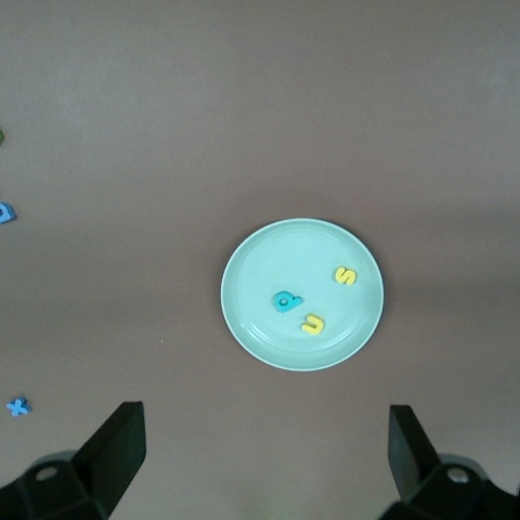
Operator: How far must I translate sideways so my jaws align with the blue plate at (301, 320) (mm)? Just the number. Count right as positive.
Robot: +19
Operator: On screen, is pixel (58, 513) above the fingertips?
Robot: no
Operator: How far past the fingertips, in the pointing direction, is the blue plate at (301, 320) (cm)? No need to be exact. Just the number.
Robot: 37
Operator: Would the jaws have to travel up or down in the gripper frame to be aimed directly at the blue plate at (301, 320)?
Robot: down
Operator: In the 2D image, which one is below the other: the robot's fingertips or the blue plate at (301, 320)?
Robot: the robot's fingertips
